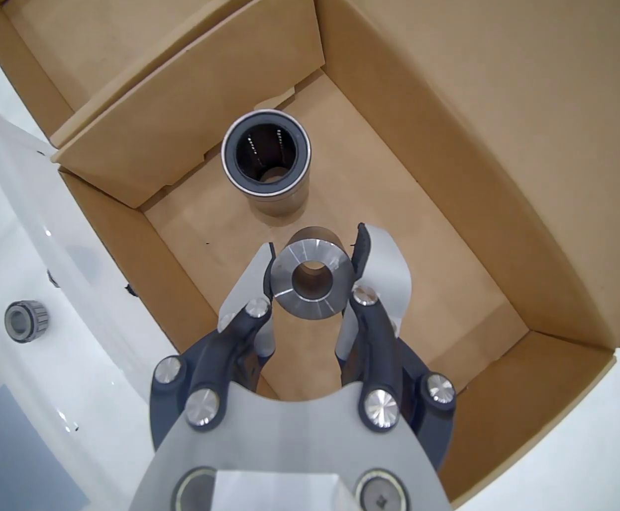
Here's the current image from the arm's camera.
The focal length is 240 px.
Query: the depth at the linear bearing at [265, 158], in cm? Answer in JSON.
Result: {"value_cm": 16.9}
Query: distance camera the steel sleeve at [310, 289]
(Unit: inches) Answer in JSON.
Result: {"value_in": 4.5}
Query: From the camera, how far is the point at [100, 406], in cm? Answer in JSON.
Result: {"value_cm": 20.0}
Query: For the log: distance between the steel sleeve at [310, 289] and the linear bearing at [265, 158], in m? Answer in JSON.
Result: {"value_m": 0.108}
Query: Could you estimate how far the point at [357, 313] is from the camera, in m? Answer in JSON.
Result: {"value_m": 0.085}
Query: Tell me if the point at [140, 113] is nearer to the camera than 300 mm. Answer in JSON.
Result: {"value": true}
